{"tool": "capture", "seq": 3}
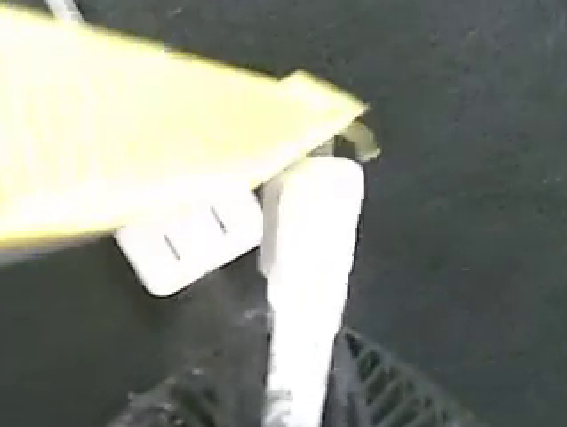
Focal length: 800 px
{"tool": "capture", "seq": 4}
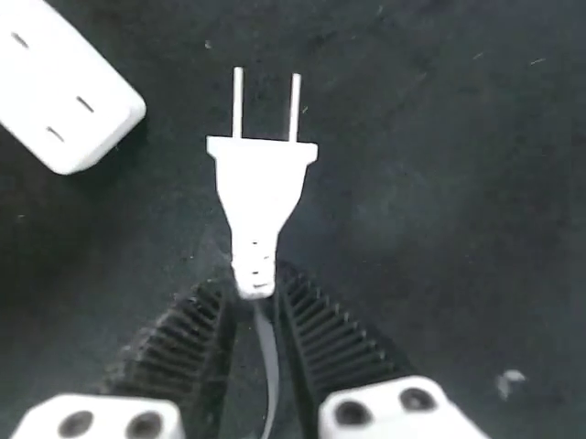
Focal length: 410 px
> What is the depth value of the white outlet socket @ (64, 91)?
0.109 metres
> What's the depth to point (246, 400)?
0.164 metres
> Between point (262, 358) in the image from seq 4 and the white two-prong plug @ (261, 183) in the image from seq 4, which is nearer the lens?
the white two-prong plug @ (261, 183) in the image from seq 4
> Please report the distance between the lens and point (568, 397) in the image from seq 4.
0.176 metres
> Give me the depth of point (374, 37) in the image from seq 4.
0.128 metres
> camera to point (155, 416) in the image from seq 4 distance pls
0.065 metres
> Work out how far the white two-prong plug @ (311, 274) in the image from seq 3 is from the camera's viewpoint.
0.106 metres
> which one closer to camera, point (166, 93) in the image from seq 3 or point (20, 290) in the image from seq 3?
point (166, 93) in the image from seq 3
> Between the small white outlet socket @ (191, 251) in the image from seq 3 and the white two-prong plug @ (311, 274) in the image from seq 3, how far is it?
0.077 metres
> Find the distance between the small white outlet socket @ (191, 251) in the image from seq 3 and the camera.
0.180 metres
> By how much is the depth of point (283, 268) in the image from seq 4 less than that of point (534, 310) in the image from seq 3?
0.089 metres
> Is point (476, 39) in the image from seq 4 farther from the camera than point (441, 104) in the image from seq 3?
no
